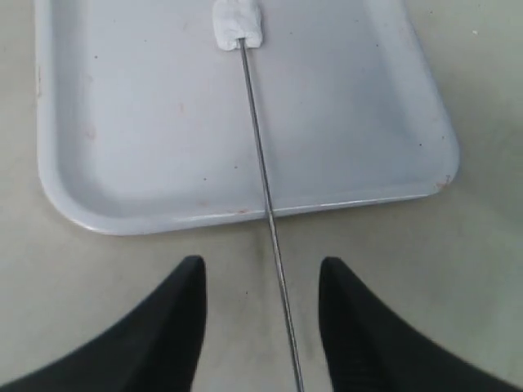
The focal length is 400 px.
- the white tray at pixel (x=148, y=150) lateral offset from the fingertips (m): left: 0.050
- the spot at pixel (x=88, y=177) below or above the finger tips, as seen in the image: above
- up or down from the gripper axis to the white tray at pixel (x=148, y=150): up
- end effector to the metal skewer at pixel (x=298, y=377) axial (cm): 1.9
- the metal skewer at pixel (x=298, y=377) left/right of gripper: right
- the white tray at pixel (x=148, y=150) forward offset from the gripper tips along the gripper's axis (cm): 6.6
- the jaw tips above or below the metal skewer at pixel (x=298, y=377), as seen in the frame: above
